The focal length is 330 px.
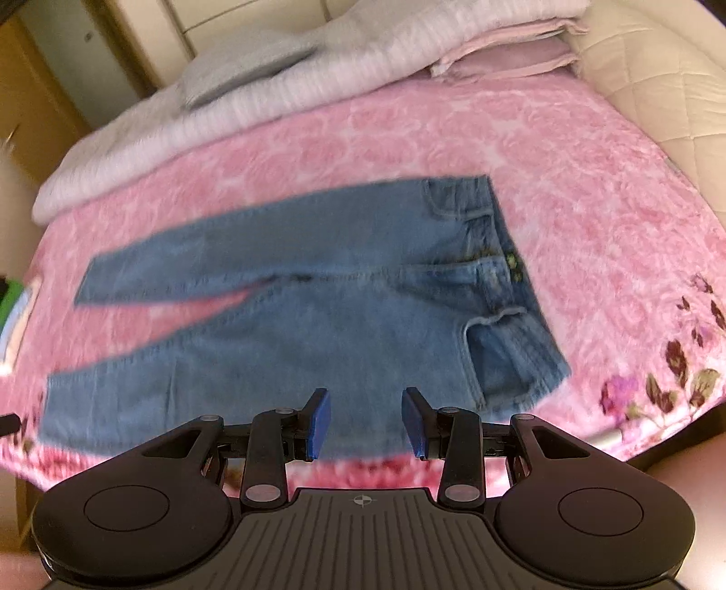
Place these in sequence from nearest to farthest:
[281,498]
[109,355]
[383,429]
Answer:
1. [281,498]
2. [383,429]
3. [109,355]

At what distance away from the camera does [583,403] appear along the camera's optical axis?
0.304m

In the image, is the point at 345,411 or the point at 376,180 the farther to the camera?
the point at 376,180

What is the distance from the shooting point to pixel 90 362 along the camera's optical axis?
480 mm

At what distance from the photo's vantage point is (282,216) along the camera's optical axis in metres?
0.548

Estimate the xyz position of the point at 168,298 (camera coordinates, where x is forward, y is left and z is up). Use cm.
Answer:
(51.4, 32.4, 2.3)

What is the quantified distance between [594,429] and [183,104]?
3.835 ft

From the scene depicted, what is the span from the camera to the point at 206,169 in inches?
27.84

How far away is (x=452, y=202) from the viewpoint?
475mm

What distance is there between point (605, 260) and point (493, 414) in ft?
0.932

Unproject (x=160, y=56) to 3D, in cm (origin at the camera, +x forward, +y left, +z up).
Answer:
(131.3, 116.9, 151.1)

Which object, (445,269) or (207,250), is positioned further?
(207,250)

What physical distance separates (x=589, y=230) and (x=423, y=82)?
0.578 meters

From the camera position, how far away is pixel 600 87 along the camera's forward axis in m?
0.555

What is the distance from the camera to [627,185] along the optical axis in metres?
0.432

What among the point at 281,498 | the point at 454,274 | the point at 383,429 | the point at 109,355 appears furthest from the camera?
the point at 109,355

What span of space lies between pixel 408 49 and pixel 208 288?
66.9 centimetres

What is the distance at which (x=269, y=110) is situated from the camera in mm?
717

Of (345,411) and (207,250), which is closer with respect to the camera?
(345,411)

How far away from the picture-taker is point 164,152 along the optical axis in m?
0.760

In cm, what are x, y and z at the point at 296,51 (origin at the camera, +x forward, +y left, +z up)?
(70.9, 16.9, 70.4)

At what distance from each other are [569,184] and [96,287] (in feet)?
3.140

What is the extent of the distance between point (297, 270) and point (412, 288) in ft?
0.513
